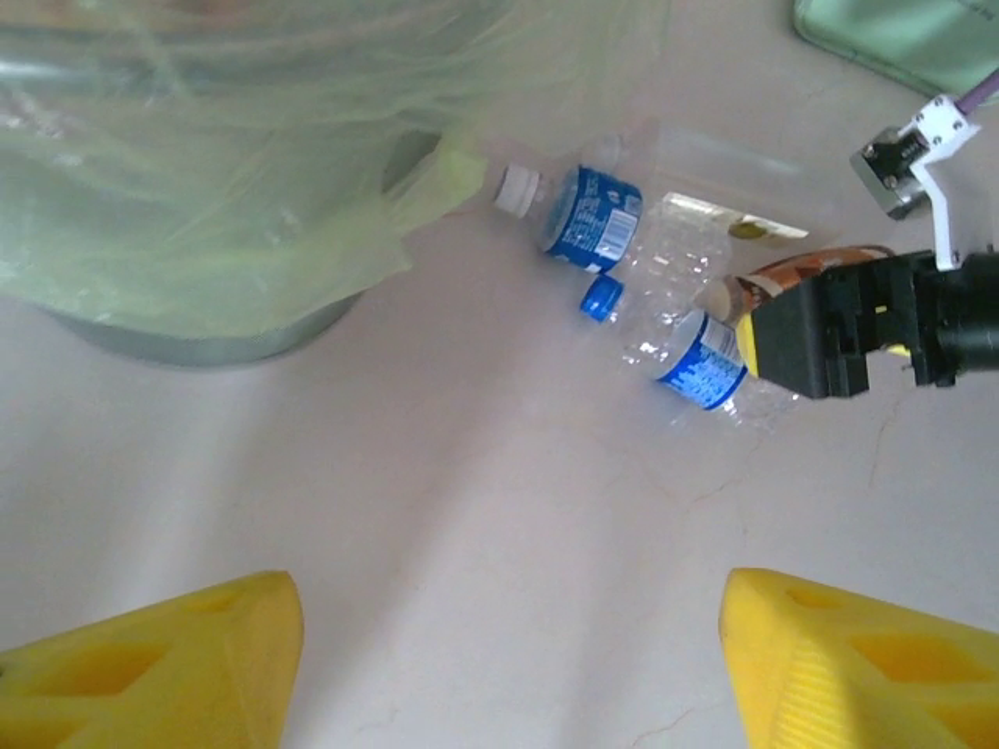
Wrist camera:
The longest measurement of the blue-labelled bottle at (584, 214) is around 3.6 inches.
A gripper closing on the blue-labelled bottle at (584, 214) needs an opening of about 2.4 inches.
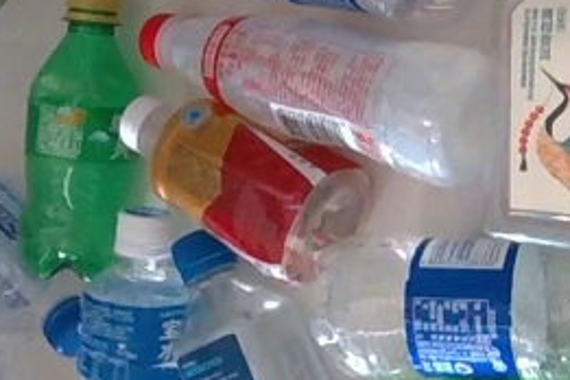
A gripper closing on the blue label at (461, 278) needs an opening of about 1.6 inches.
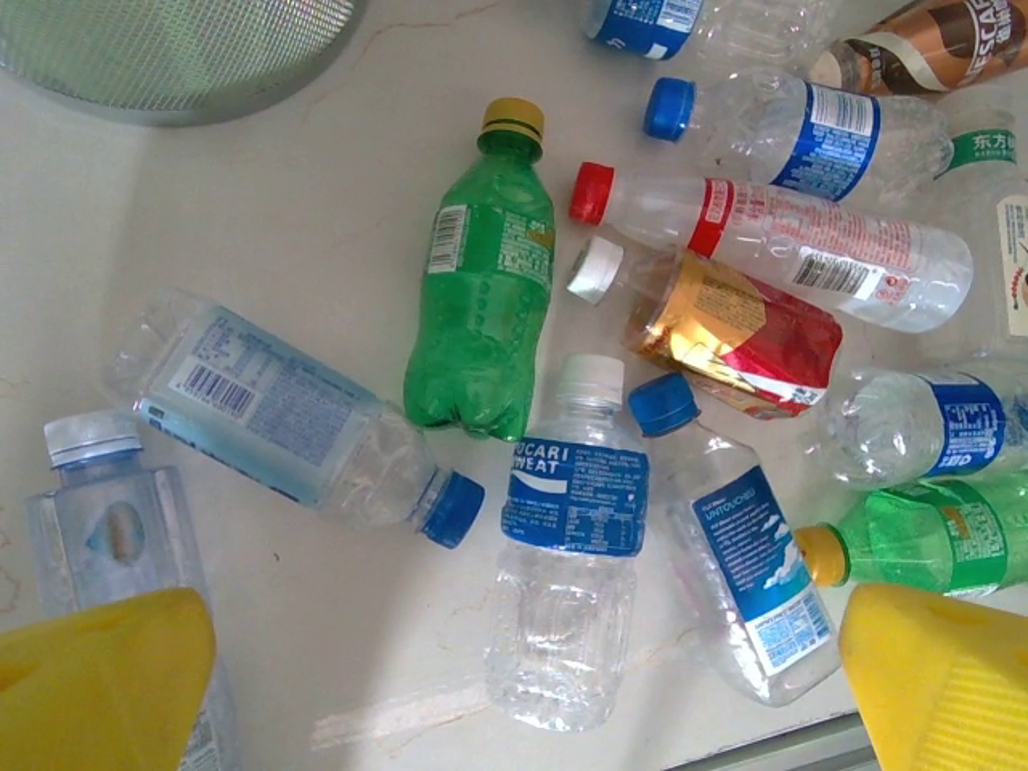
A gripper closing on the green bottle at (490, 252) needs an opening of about 2.2 inches.
